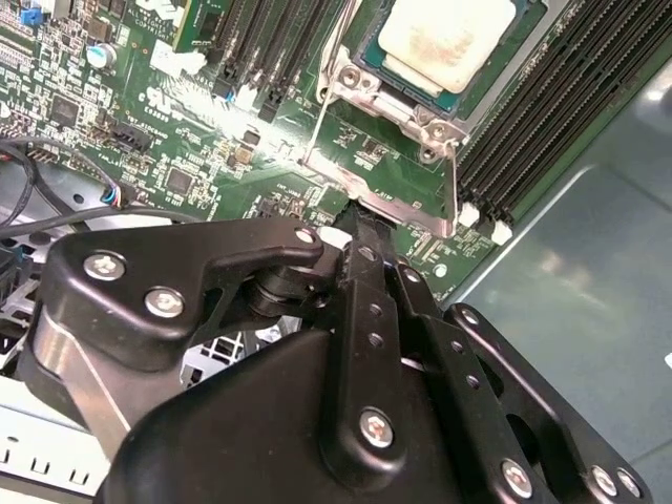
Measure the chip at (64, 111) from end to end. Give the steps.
Actual size ~ 1.3 cm
Edge pixels: (61, 125), (67, 99)
Size in the image = sqrt((67 - 61)**2 + (125 - 99)**2) = 27 px
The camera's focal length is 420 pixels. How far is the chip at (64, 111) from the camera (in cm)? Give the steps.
Depth = focal length * actual size / size in the image = 420 * 1.3 / 27 = 20.2 cm
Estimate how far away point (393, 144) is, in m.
0.197
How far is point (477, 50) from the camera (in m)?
0.166
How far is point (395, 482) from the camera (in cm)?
6.2
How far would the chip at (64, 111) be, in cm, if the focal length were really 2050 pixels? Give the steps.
Depth = focal length * actual size / size in the image = 2050 * 1.3 / 27 = 98.7 cm
